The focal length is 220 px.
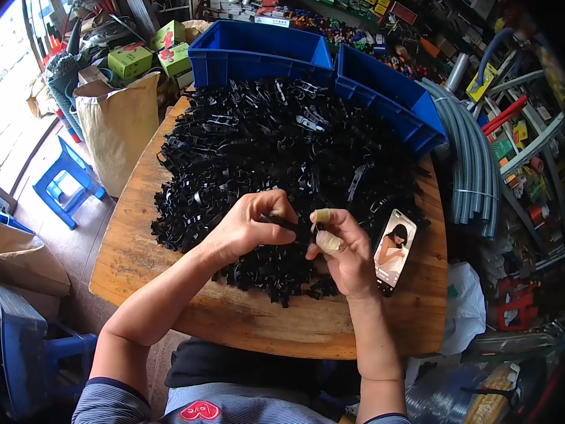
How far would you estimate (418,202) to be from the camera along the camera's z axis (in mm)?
468

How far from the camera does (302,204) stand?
0.37 m

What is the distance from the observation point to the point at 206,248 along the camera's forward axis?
0.23m

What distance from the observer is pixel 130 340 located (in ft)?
0.61

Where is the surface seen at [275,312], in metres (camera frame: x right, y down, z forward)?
(-0.009, 0.154, 0.309)

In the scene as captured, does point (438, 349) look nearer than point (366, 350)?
No

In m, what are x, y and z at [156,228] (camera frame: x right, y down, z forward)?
(-0.205, 0.026, 0.312)

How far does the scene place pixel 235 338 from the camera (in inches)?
10.96

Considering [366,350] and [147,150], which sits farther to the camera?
[147,150]

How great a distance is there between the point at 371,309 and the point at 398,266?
0.16 metres

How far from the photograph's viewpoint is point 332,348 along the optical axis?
30.2 cm

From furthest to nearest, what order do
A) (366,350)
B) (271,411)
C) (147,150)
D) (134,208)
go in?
1. (147,150)
2. (134,208)
3. (366,350)
4. (271,411)

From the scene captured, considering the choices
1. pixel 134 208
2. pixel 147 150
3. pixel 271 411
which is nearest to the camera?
pixel 271 411

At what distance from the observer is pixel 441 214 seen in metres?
0.48

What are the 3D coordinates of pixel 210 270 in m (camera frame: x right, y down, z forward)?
(-0.083, 0.067, 0.236)

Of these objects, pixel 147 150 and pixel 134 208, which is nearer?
pixel 134 208

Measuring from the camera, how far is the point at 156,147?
373 mm

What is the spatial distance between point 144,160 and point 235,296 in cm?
31.1

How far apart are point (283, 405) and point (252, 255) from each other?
22.9cm

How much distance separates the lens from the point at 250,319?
0.30 m

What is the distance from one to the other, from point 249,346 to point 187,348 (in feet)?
0.54

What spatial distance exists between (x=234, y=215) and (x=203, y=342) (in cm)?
28.5

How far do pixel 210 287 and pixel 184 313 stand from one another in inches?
2.29
